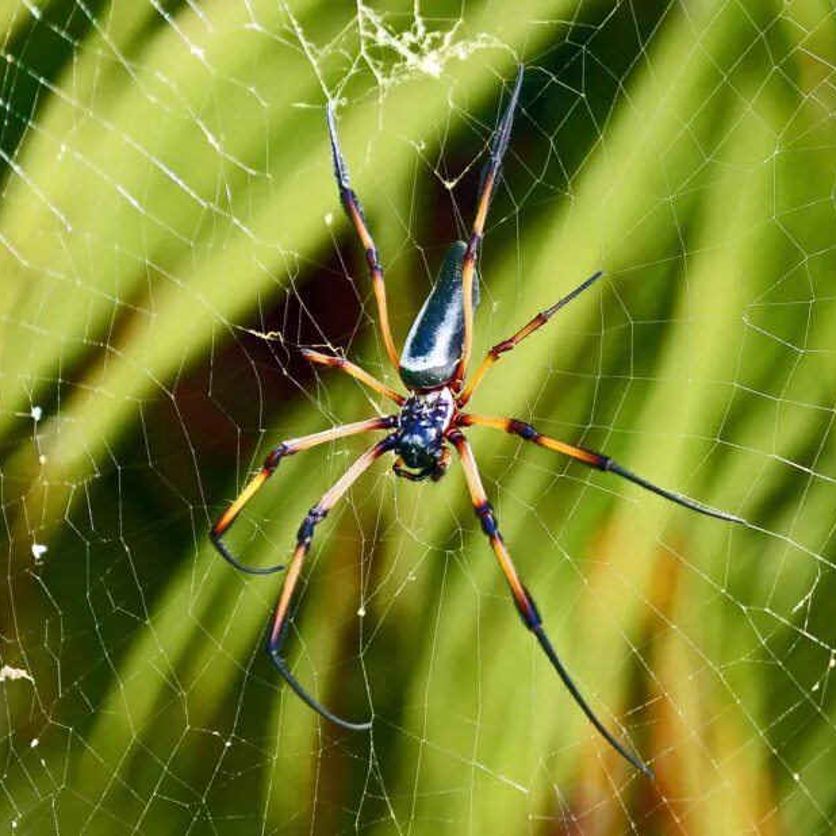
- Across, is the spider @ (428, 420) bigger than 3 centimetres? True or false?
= True.
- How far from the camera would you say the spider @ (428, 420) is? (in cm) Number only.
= 17.6
